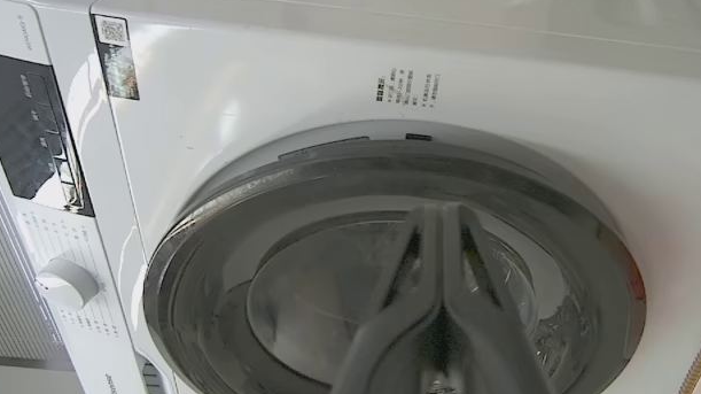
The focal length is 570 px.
**The surface at 543,254 or the machine at 493,63: which one is nearer the camera?**
machine at 493,63

**how far is it the machine at 493,63 to the surface at 613,9
Report lengths in cm. Just the number.**
15.1

**Could you check which is nearer to the camera, the surface at 9,287 or the surface at 456,159?**
surface at 456,159

